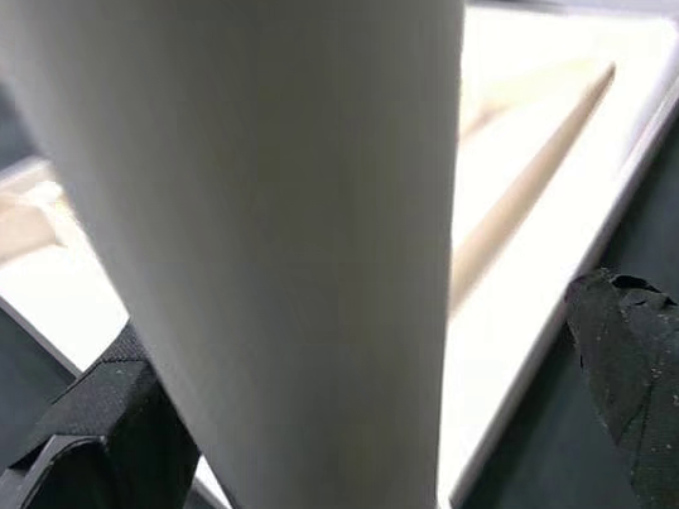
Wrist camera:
From the viewpoint of this photo, point (x=235, y=128) is 0.042 m away.
From the camera, point (x=150, y=498) is more distant than the leg near (x=274, y=229) by 0.023 m.
Between point (x=539, y=436) and point (x=271, y=457), the nearer to the camera turns out to be point (x=271, y=457).
Point (x=672, y=162) has a depth from the camera of 0.303 m.
In this image, the depth of point (x=15, y=190) is roughly 0.341 m.
Going straight from point (x=279, y=32) to the leg near (x=274, y=229) covers 0.017 m.
The real-world distance between point (x=235, y=128) and point (x=15, y=190) is approximately 0.367 m.
